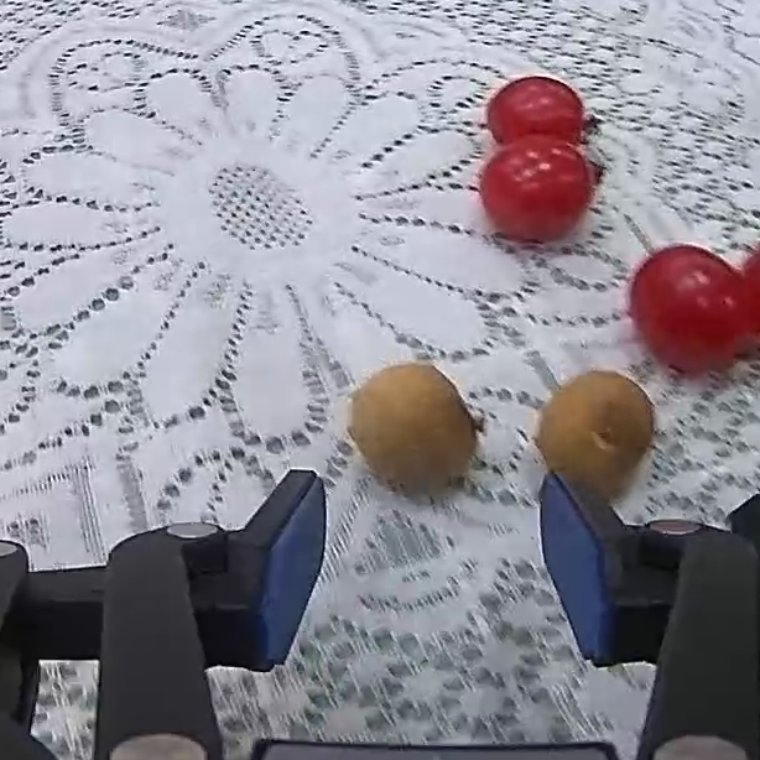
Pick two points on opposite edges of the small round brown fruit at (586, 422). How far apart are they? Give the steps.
True span ≈ 2.5 cm
Opposite edges: (549, 401), (644, 456)
Apparent span = √((644 − 549)² + (456 − 401)²) = 110 px
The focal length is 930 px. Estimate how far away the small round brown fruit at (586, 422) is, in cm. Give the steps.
Distance from the camera = focal length × true span ÷ apparent span = 930 × 2.5 ÷ 110 = 21.1 cm
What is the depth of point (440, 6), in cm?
36.8
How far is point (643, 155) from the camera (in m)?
0.310
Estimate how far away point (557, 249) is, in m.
0.271
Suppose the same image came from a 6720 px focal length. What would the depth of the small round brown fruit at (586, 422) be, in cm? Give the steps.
Distance from the camera = focal length × true span ÷ apparent span = 6720 × 2.5 ÷ 110 = 152.7 cm
